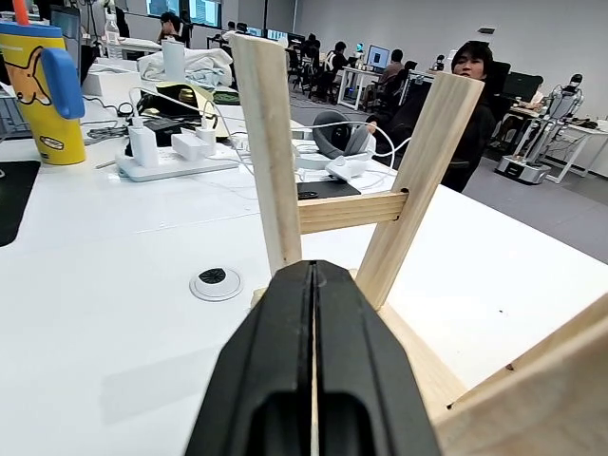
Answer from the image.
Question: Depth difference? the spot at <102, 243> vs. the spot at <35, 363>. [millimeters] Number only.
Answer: 131

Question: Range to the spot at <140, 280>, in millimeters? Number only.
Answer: 318

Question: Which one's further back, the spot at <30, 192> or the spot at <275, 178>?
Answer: spot at <30, 192>

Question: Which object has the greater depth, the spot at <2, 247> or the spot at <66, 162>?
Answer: spot at <66, 162>

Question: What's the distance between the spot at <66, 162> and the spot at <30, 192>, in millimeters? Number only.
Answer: 117

